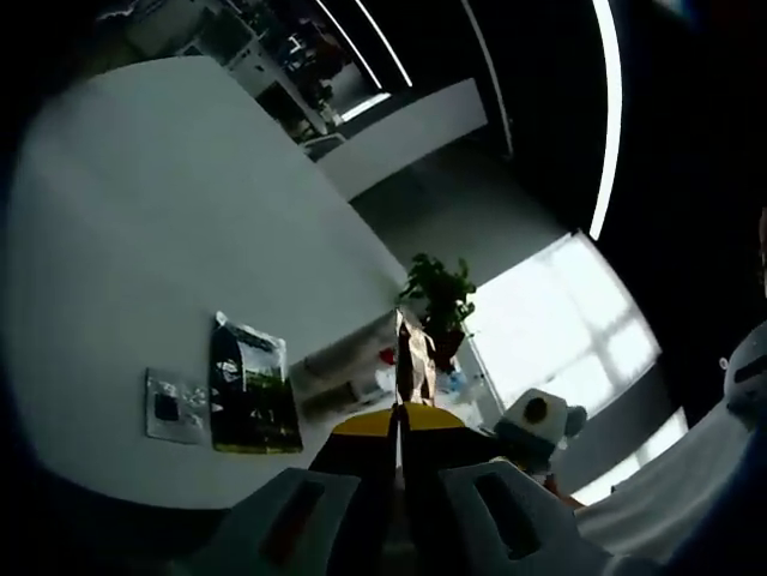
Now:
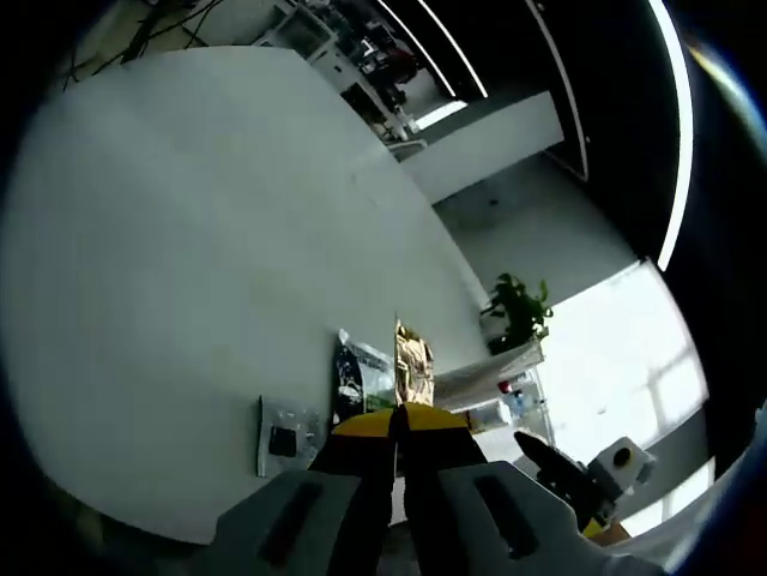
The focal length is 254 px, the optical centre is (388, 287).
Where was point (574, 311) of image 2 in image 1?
[503, 287]
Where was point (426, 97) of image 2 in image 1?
[353, 91]
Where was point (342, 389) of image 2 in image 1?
[220, 365]
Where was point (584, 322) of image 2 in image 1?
[517, 296]
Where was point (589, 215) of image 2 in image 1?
[514, 194]
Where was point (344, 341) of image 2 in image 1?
[223, 323]
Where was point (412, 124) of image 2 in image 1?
[337, 118]
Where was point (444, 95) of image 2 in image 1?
[370, 87]
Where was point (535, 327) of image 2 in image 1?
[457, 303]
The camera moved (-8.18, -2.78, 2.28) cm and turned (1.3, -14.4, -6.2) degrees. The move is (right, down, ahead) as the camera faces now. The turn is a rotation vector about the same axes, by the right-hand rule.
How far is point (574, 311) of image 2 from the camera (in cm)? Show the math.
Same point in image 1: (503, 287)
Lens distortion: too large to triangulate
Estimated depth ≈ 204.7 cm
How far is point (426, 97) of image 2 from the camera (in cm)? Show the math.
Same point in image 1: (353, 91)
Lens distortion: too large to triangulate
Estimated depth ≈ 413.1 cm
